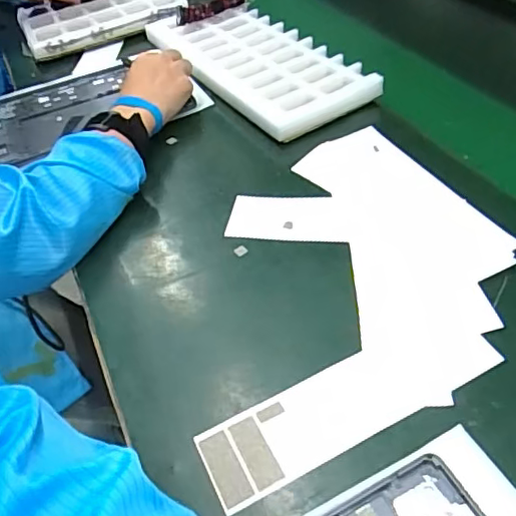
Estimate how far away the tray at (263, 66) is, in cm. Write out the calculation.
Edge pixels: (159, 20), (343, 117)
Real span ~ 28.2 cm
Apparent span = sqrt((343 - 159)**2 + (117 - 20)**2) = 208 px
Focal length ~ 570 px
Depth = focal length * real span / apparent span = 570 * 28.2 / 208 = 77.3 cm
